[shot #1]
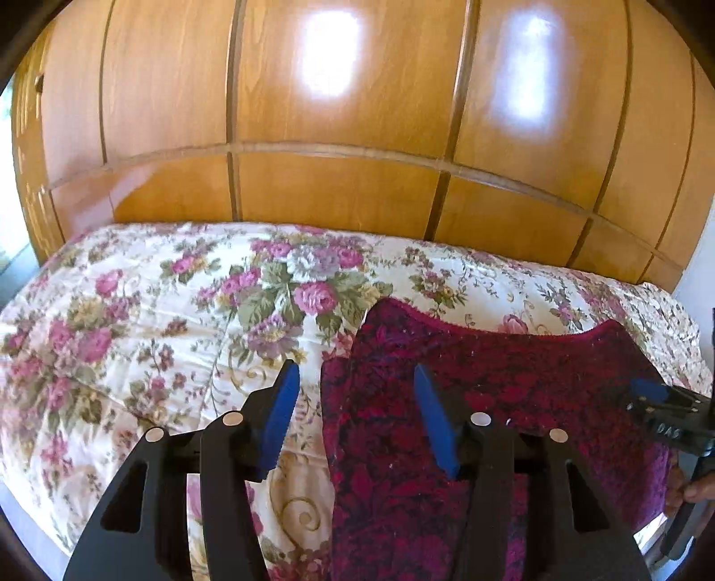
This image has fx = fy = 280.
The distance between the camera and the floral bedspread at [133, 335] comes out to 9.5 inches.
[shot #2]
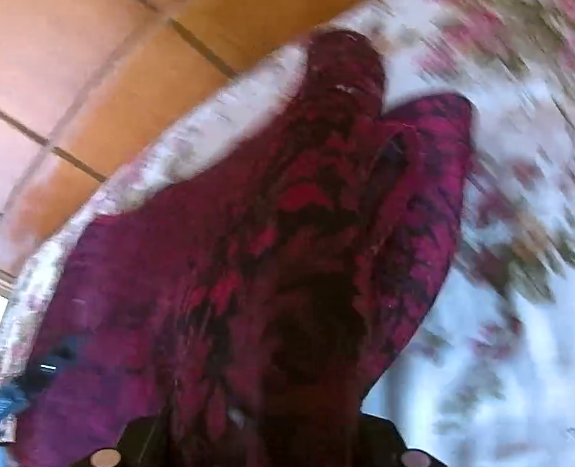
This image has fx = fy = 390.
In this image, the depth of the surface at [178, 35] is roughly 19.5 inches.
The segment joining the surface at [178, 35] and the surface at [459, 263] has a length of 19.9 inches.
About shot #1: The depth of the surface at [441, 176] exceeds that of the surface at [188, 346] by 7.3 inches.
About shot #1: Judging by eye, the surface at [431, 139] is 15.4 inches from the camera.
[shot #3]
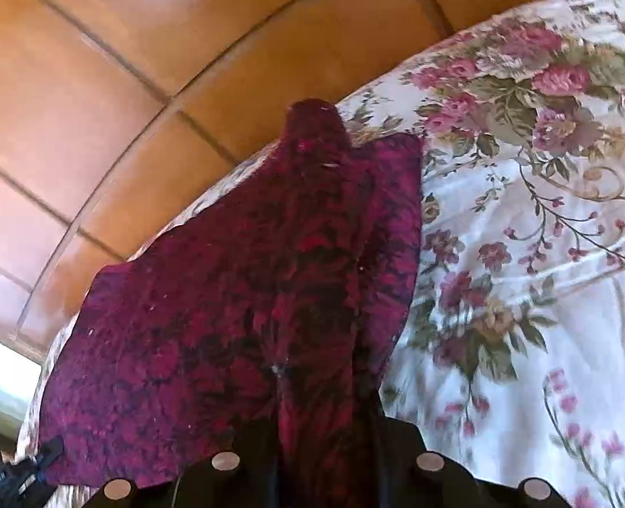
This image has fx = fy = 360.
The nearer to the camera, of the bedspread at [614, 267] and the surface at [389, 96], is the bedspread at [614, 267].
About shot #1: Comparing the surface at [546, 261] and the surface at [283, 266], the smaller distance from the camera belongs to the surface at [283, 266].
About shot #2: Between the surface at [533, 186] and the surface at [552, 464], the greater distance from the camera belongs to the surface at [533, 186].
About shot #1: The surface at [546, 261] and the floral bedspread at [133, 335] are 30.0 inches apart.
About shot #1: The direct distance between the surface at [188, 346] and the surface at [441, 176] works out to 18.1 inches.
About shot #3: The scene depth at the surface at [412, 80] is 13.6 inches.
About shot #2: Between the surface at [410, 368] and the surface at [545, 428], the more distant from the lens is the surface at [410, 368].
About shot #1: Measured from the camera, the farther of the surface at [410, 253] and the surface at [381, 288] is the surface at [410, 253].
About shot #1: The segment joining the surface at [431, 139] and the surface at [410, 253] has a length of 7.9 inches.
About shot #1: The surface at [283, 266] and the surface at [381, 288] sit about 5.2 inches from each other.
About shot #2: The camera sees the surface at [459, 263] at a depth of 6.8 inches.
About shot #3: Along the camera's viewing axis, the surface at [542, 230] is 6.5 inches out.
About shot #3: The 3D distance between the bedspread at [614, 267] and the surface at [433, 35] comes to 16.4 inches.
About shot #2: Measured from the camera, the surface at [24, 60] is 19.4 inches away.
